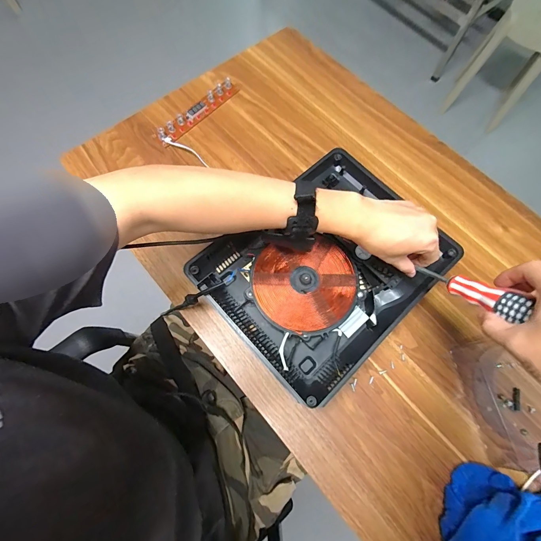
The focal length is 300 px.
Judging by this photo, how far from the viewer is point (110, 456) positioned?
0.280 meters

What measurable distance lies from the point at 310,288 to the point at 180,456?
12.20 inches

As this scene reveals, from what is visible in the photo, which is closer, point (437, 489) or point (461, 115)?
point (437, 489)

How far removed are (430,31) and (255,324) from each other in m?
2.106

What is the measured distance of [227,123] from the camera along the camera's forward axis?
24.12 inches

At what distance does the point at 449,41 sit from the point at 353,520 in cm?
222.2

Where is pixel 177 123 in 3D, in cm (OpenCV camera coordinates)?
(-18.6, -29.4, 60.4)

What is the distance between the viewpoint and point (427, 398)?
448 mm

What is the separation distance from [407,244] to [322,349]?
0.192 m

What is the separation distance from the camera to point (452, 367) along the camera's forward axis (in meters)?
0.460

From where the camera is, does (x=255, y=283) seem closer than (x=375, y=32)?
Yes

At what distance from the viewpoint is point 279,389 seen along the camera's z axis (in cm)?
44.5

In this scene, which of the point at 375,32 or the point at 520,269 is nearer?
the point at 520,269

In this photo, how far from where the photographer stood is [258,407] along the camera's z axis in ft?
1.434

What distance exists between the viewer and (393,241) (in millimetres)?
359

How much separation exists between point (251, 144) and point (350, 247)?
11.82 inches

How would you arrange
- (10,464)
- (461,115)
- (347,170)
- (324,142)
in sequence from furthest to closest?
(461,115)
(324,142)
(347,170)
(10,464)

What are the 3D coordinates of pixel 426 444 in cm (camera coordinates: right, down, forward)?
(22.0, 24.6, 42.7)

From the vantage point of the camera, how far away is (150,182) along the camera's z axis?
0.292 metres

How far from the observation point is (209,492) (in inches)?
18.76

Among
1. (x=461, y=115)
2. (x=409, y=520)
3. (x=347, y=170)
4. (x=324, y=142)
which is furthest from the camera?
(x=461, y=115)

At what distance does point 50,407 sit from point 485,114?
7.013ft

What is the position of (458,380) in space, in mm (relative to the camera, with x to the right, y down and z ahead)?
(282, 165, 453)
